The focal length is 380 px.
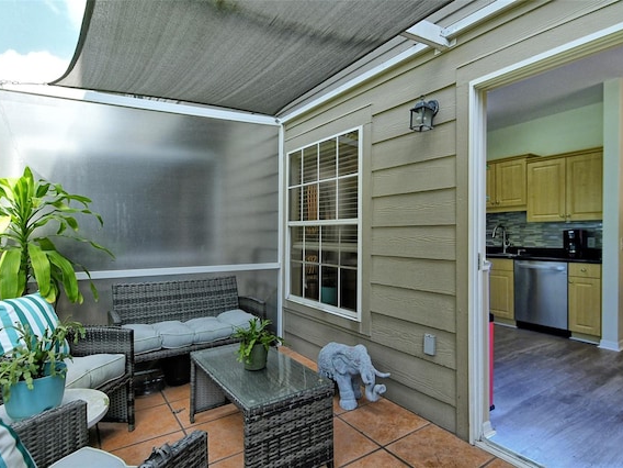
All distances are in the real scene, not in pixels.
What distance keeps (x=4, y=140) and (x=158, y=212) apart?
49.4 inches

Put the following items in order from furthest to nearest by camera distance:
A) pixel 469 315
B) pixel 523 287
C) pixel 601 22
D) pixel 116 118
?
pixel 523 287 > pixel 116 118 > pixel 469 315 > pixel 601 22

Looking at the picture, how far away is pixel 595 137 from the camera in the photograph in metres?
4.82

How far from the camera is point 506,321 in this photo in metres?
5.21

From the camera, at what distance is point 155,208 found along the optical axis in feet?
11.7

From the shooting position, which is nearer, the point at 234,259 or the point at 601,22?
the point at 601,22

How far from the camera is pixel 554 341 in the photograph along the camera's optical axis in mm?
4403

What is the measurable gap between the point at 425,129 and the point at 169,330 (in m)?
2.44

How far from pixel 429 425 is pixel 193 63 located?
2710 millimetres

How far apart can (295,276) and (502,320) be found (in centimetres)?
318

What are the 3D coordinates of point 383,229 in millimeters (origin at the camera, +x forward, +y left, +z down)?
(2878, -549, -38)

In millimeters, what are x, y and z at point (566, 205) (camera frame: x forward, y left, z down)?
(4935, -3371, -370)

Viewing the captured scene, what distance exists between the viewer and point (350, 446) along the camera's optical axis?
2.23 meters

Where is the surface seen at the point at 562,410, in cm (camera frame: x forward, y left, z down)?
(267, -179, 126)

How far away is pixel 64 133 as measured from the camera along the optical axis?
10.7 ft

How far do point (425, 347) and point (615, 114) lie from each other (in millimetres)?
3696

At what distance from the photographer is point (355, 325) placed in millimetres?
3134

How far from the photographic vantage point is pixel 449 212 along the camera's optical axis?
2379 millimetres

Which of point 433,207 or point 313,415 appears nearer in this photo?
point 313,415

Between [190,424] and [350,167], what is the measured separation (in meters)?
2.27

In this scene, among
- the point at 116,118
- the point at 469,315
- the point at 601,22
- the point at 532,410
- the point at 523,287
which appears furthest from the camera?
the point at 523,287

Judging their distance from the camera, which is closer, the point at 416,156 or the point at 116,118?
the point at 416,156

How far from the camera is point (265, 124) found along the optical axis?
4.17 meters
